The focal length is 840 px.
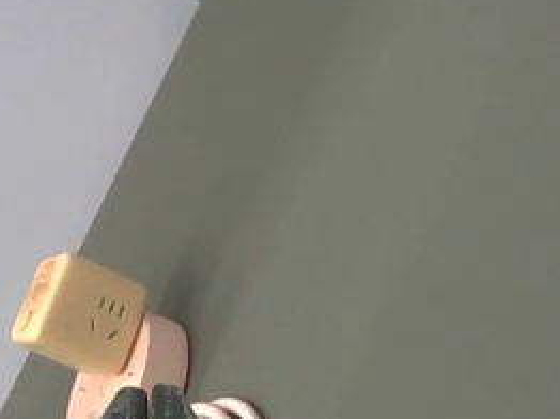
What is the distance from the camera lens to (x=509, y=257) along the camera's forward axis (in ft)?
1.053

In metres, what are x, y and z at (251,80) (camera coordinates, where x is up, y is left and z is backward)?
(0.089, 0.022, -0.597)

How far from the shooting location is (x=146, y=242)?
62.5 cm

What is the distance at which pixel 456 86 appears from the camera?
0.396 meters

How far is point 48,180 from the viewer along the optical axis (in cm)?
79.7

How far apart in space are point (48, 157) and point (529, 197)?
1.852 feet

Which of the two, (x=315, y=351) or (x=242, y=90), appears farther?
(x=242, y=90)

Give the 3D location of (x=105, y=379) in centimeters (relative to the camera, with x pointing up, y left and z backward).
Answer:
(-10.3, 10.6, -49.5)

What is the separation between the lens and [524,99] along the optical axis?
35.4 cm

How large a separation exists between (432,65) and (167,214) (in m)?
0.262

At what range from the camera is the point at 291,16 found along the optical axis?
586 millimetres

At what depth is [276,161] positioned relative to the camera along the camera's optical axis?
0.511 m

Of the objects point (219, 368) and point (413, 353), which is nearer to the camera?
point (413, 353)

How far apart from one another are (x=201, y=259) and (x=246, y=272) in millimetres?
65

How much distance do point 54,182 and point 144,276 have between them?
24.4 cm

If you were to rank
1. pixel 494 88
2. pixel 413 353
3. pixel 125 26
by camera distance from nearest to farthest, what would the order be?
pixel 413 353 < pixel 494 88 < pixel 125 26

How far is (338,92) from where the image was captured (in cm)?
48.4

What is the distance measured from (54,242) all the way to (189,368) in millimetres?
372

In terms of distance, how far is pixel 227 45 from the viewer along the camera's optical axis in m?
0.664

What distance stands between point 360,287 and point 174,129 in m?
0.338

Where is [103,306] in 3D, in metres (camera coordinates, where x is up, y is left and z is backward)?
(-0.056, 0.103, -0.476)

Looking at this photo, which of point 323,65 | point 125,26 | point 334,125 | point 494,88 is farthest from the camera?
point 125,26

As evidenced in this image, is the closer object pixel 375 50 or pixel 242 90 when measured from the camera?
pixel 375 50
